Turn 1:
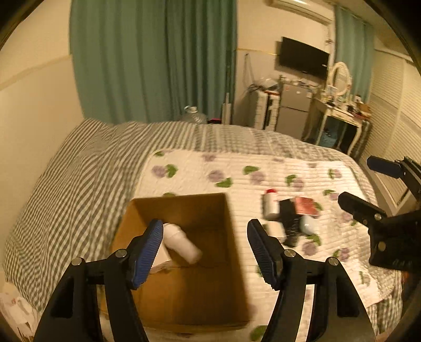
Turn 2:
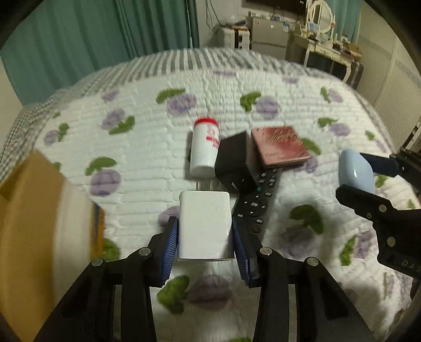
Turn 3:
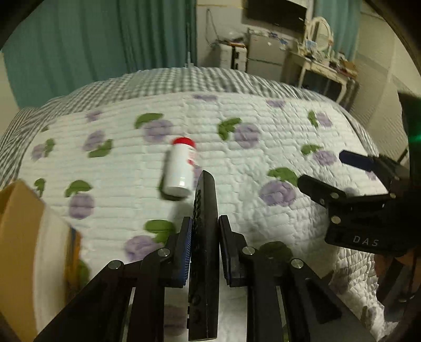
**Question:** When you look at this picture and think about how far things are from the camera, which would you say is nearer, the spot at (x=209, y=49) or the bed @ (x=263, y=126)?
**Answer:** bed @ (x=263, y=126)

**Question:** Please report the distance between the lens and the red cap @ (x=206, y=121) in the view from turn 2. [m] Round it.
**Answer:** 0.20

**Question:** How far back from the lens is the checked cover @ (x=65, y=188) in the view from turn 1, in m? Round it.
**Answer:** 0.35

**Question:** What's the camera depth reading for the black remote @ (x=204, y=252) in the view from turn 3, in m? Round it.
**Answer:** 0.09

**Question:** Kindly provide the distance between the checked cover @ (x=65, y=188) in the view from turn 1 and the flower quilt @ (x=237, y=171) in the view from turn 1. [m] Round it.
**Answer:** 0.52

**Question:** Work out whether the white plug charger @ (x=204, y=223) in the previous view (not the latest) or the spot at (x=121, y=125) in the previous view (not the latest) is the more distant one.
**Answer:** spot at (x=121, y=125) in the previous view (not the latest)

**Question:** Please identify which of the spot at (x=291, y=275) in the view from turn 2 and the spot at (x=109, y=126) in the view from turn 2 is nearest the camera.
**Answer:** spot at (x=291, y=275) in the view from turn 2

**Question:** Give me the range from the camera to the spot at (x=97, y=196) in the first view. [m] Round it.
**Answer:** 0.35

